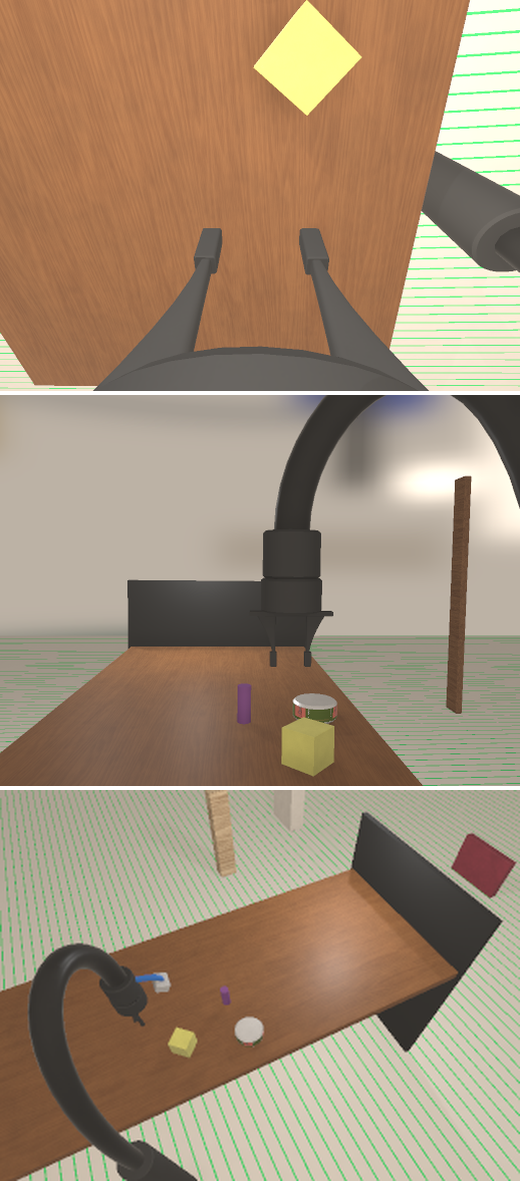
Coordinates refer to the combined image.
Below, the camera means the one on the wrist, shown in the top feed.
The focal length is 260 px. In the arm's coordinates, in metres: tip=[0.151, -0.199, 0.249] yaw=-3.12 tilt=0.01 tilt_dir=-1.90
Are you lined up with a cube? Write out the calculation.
Cube: pixel (307, 59)
Spot straight below the gripper: (259, 135)
Gap right in the picture ~ 0.037 m
Gap up in the picture ~ 0.074 m
Picture right, in the arm's axes = (cos(yaw), sin(yaw)) = (cos(-3.12), sin(-3.12)) = (-1.000, -0.022)
Picture up, in the arm's axes = (-sin(yaw), cos(yaw)) = (0.022, -1.000)
Move = gap right * picture right + gap up * picture up = 0.037 * (-1.000, -0.022) + 0.074 * (0.022, -1.000) = (-0.035, -0.075) m
Target = tip + move = (0.151, -0.199) + (-0.035, -0.075) = (0.116, -0.274) m
Distance to move = sqrt((-0.035)**2 + (-0.075)**2) = 0.083 m
Lined up (within 0.02 m)? 0.083 >= 0.02, so no
